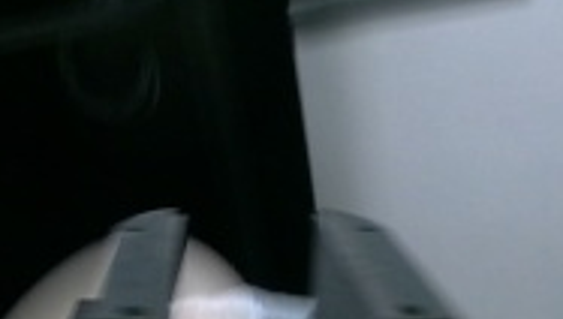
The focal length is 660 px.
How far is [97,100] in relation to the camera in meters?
1.38

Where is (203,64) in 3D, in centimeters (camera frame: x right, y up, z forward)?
(-17.5, 20.5, 144.5)

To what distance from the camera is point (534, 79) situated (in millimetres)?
1391

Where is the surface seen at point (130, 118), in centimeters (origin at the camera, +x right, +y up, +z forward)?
(-33.9, 9.1, 145.0)

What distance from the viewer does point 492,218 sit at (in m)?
1.54

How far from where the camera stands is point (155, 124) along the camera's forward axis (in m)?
1.50

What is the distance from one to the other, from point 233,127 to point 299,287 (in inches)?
16.66

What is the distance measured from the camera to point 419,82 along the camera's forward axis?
153.9cm

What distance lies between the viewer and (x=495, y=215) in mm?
1530

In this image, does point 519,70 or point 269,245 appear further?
point 269,245

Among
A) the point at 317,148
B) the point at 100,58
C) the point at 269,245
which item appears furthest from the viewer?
the point at 317,148

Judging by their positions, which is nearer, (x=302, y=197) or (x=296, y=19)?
(x=302, y=197)

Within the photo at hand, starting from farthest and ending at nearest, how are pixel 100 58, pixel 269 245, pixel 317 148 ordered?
pixel 317 148 → pixel 269 245 → pixel 100 58

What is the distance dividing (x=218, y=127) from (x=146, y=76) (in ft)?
0.66

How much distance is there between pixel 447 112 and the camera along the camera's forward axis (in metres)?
1.53

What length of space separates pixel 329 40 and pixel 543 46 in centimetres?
48.8

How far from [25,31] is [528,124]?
1.03 m

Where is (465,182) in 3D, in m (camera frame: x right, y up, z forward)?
(0.408, -0.055, 1.553)

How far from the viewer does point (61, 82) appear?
4.315 feet

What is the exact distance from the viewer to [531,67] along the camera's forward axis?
1387 mm

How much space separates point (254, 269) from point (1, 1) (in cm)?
83.1

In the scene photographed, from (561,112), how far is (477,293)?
48.7 cm

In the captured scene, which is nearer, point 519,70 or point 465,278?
point 519,70
